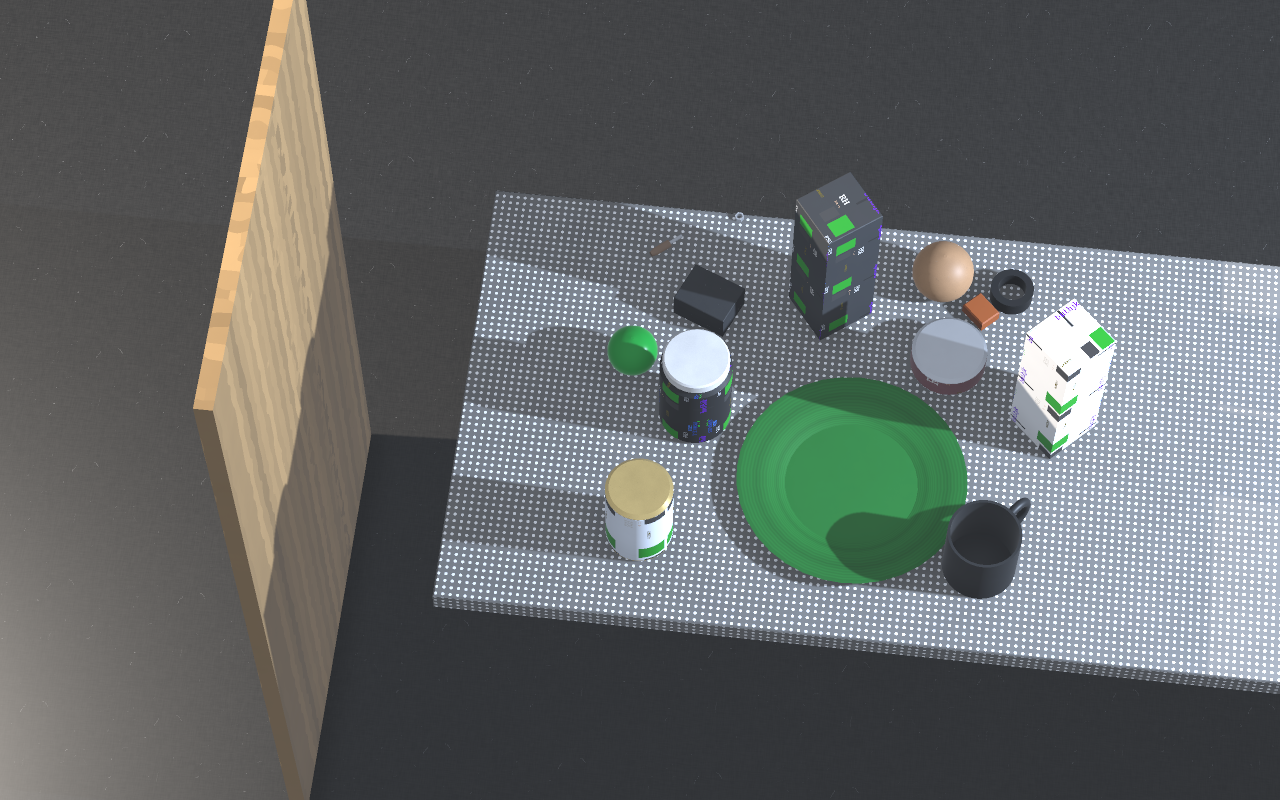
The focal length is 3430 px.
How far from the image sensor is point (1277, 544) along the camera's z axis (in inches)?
148.48

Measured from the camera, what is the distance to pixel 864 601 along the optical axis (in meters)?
3.74

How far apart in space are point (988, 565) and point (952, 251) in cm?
39.8

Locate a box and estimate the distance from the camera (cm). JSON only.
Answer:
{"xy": [1062, 378], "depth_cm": 366.6}

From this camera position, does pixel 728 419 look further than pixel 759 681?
No

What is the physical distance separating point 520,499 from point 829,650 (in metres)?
0.78

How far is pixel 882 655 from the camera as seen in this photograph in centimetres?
444.6

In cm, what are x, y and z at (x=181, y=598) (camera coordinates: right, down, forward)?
(-59.9, 25.9, 448.5)

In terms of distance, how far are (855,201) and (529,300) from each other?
0.42 m

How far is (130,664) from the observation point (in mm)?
4441

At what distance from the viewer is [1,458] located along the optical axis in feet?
15.03

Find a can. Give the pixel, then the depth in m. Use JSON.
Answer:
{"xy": [948, 356], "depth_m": 3.843}

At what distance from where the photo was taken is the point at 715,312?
3.87 m

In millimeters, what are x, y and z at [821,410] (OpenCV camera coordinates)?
(203, 12, 3838)

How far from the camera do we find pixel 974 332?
3857 millimetres

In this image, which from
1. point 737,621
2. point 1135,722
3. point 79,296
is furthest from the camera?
point 79,296

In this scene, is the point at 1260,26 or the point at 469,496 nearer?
the point at 469,496

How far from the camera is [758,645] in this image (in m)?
4.45

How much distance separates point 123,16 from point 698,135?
847mm
